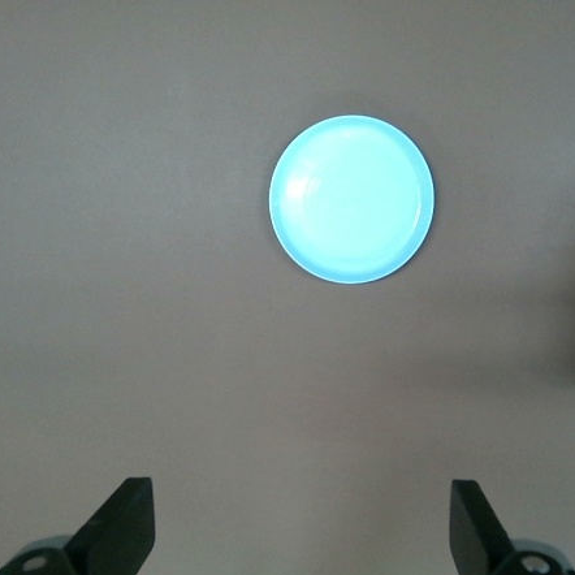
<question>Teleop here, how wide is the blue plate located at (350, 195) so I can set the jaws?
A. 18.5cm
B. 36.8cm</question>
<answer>A. 18.5cm</answer>
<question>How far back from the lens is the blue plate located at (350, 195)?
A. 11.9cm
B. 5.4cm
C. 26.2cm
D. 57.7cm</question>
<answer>D. 57.7cm</answer>
